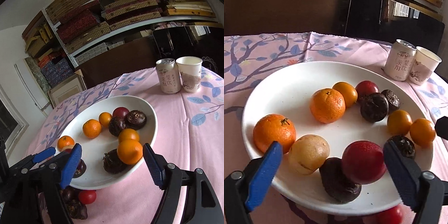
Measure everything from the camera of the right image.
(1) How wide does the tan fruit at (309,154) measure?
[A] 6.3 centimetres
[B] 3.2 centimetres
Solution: [B] 3.2 centimetres
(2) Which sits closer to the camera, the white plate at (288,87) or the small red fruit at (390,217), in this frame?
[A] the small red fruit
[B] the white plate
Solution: [A] the small red fruit
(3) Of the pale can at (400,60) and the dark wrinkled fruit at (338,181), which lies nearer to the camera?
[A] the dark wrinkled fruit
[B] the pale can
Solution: [A] the dark wrinkled fruit
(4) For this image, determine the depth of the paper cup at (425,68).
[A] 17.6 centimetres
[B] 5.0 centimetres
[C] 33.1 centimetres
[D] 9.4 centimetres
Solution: [C] 33.1 centimetres
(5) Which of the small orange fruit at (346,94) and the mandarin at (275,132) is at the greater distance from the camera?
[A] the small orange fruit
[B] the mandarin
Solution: [A] the small orange fruit
